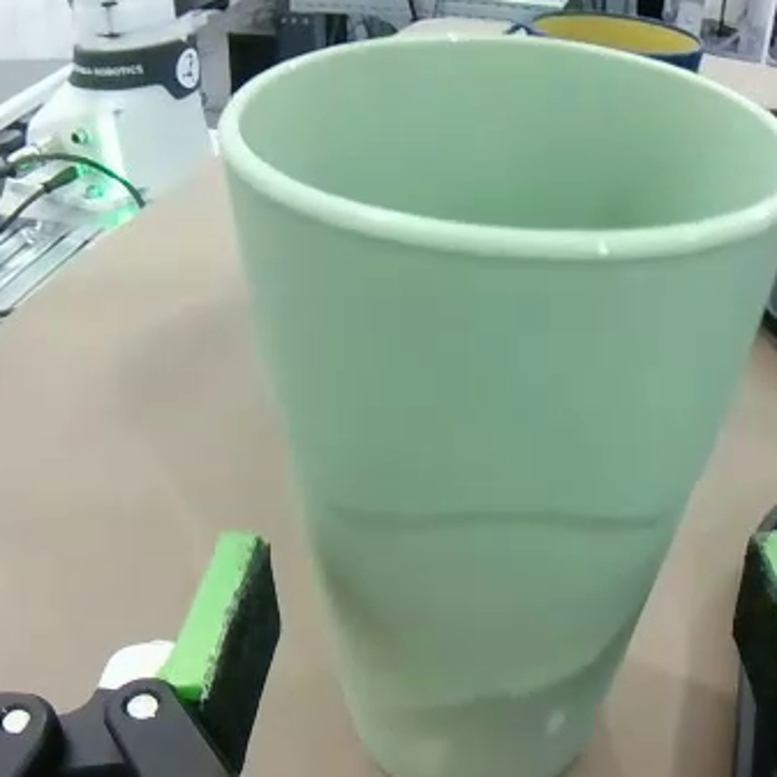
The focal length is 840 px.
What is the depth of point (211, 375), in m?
0.32
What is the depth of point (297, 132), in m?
0.13
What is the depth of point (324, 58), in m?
0.13
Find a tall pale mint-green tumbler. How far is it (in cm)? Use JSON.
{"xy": [514, 241], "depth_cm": 8.6}
